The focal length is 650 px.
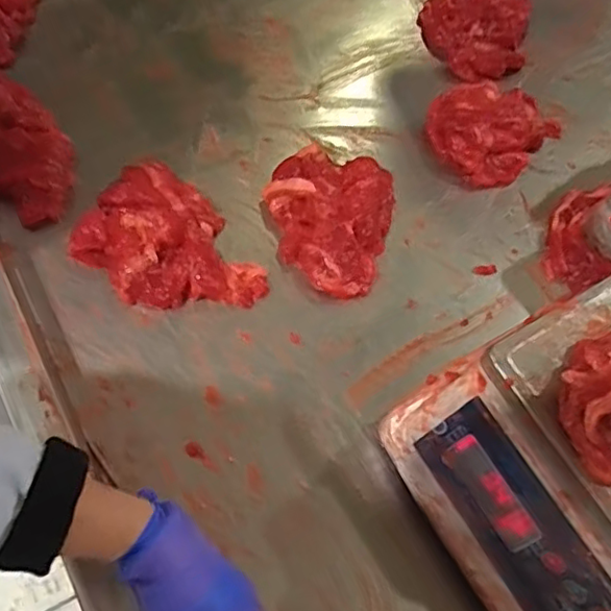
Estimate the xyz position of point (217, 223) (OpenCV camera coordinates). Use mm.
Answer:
(-88, -82, 652)

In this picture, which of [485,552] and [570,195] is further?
[570,195]

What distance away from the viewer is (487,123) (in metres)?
0.715

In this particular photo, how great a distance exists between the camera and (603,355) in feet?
1.439

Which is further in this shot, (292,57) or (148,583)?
(292,57)

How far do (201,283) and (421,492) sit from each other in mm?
270

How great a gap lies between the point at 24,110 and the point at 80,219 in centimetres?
13.2

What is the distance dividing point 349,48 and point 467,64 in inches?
5.72

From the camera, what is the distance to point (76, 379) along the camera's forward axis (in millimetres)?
575

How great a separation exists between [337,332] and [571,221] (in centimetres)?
29.0

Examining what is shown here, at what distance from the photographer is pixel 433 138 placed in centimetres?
73.7

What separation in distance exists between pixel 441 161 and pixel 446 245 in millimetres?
115

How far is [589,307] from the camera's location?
492 mm

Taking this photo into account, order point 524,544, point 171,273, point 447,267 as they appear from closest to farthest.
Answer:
1. point 524,544
2. point 171,273
3. point 447,267

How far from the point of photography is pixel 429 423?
515mm

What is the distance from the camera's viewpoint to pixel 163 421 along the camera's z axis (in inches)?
22.00

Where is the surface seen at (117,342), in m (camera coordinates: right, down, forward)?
(-0.170, 0.033, 0.590)

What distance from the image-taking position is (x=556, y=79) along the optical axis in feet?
2.689

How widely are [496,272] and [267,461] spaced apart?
30.9cm

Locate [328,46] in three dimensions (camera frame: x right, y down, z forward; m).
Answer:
(0.029, -0.320, 0.807)

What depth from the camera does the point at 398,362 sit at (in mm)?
617

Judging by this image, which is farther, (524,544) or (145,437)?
(145,437)

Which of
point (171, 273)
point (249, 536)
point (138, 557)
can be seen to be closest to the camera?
point (138, 557)
